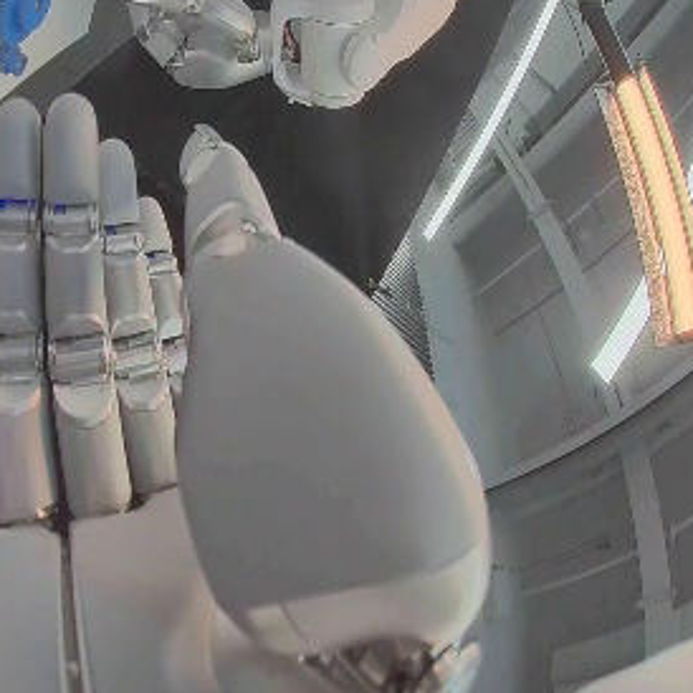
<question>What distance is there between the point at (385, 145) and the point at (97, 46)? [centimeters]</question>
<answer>105.6 cm or so.</answer>
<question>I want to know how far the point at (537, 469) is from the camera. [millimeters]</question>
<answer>It's 1891 mm away.</answer>
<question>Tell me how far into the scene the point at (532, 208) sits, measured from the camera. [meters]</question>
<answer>Its depth is about 2.316 m.</answer>
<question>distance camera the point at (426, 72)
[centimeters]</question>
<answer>110.1 cm from the camera.</answer>
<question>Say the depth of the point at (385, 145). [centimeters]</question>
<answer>118.3 cm or so.</answer>
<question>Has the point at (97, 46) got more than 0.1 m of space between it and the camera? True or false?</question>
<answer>true</answer>
